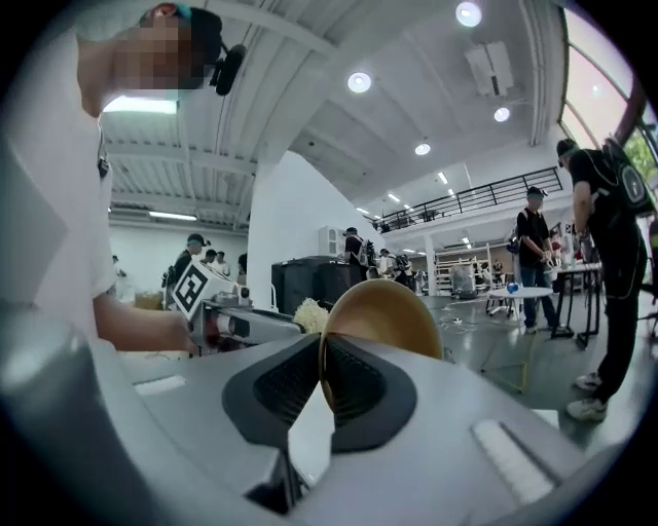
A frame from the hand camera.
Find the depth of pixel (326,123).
Around 399.1 cm.
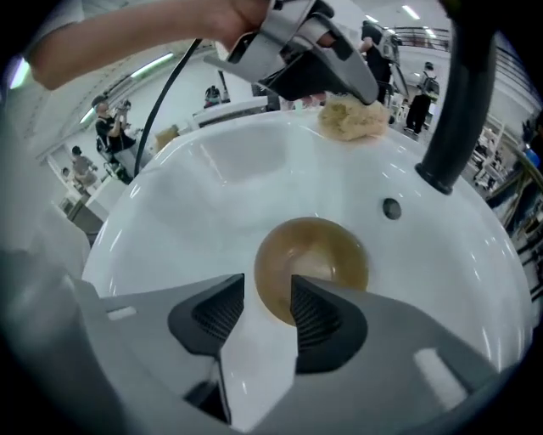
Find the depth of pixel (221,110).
Around 66.9 cm.
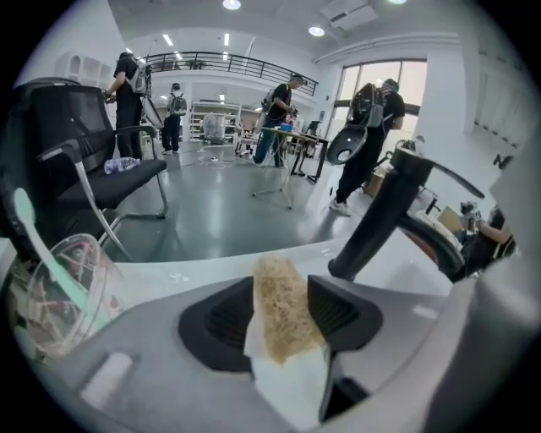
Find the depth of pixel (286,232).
Around 98.0 cm.
